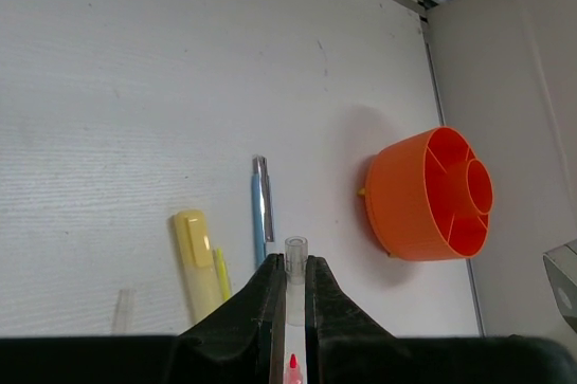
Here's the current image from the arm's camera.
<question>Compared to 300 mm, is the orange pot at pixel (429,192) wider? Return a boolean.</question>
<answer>False</answer>
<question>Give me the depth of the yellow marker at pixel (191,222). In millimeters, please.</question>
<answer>313</answer>
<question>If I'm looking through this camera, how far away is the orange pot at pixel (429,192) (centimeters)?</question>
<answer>45.2</answer>
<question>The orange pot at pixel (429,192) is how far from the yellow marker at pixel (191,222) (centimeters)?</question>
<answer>26.1</answer>
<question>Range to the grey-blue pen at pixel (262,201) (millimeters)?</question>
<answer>377</answer>
